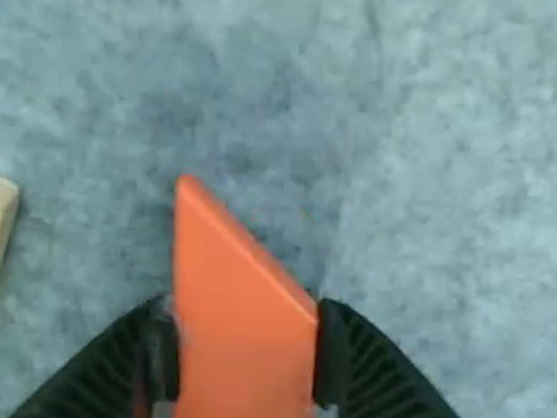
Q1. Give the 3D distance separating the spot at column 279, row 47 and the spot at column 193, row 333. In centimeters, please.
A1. about 5.2 centimetres

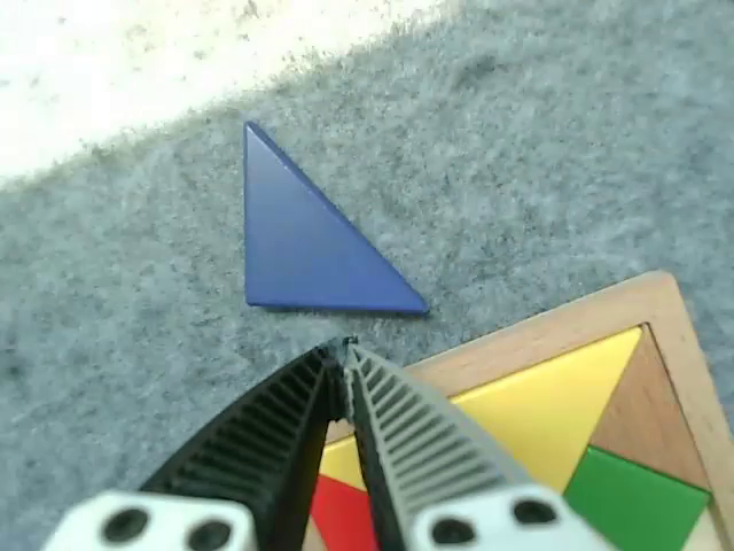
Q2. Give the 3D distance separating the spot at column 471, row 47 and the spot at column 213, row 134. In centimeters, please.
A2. about 7.1 centimetres

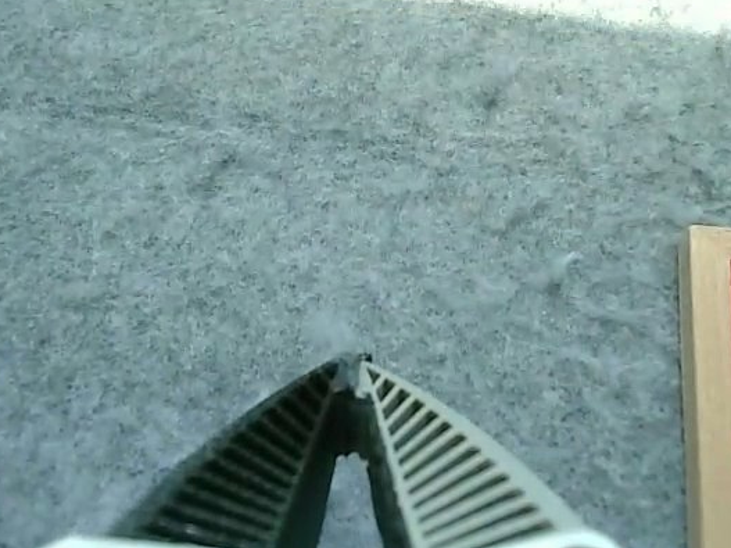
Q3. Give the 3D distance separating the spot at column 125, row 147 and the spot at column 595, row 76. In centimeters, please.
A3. about 15.5 centimetres

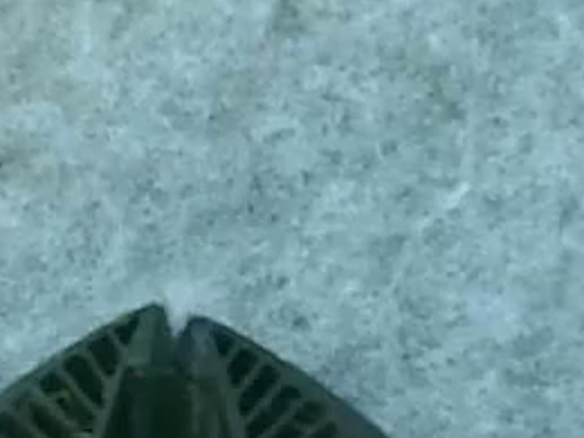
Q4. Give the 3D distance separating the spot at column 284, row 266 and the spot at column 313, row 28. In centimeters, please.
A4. about 3.4 centimetres

